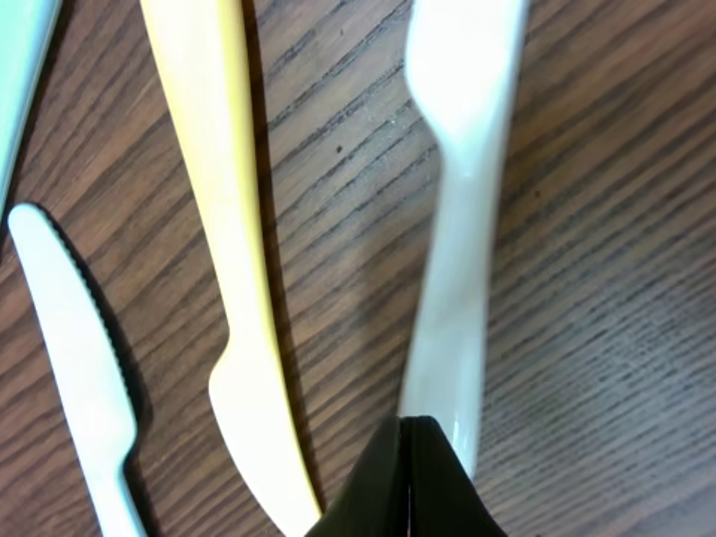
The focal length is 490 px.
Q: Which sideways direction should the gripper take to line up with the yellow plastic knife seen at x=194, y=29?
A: left
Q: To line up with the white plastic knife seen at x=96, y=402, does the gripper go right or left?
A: left
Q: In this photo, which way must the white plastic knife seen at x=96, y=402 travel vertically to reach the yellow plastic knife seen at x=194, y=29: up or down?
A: up
